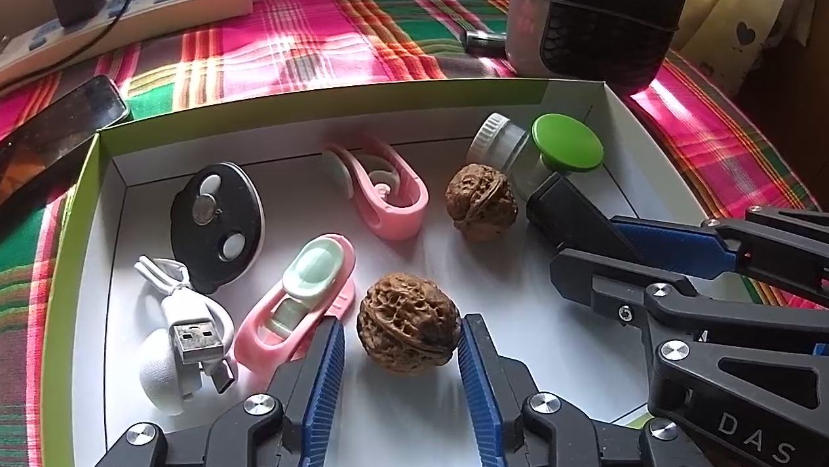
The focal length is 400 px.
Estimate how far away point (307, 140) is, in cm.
16.5
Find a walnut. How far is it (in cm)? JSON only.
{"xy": [407, 324], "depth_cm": 10.8}
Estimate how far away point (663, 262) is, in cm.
13.2
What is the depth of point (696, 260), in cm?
12.1
